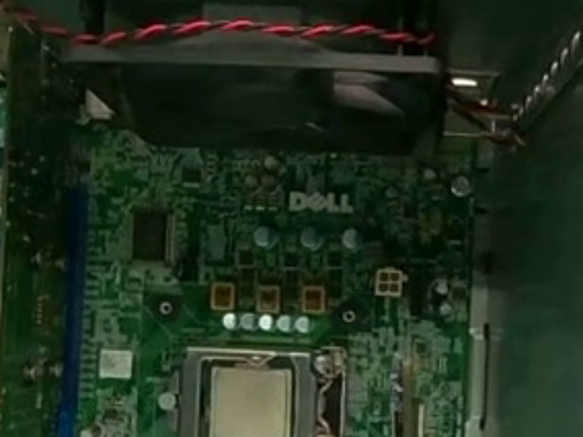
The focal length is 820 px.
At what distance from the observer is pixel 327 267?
1.091ft

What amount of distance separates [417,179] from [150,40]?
16.3 centimetres

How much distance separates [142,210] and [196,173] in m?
0.026

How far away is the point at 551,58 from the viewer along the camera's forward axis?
0.247 meters

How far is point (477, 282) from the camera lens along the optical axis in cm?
33.5

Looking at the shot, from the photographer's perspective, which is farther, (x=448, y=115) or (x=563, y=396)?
(x=448, y=115)

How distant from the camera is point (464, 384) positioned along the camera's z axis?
1.064 ft

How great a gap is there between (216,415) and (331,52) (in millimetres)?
176

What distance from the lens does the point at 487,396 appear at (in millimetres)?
327

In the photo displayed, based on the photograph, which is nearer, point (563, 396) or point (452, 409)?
point (563, 396)

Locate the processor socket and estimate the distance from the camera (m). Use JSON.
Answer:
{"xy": [251, 407], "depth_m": 0.322}

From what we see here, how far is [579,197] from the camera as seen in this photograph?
20.8 centimetres

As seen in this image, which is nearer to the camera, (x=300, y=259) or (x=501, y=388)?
(x=501, y=388)

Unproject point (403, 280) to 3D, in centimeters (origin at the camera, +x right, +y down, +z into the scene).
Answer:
(4.6, 2.5, 32.9)

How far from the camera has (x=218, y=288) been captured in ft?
1.088

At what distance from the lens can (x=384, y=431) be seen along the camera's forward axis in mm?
323

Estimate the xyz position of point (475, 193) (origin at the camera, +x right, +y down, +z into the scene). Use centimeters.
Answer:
(7.6, -1.0, 33.7)

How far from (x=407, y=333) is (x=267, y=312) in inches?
2.26
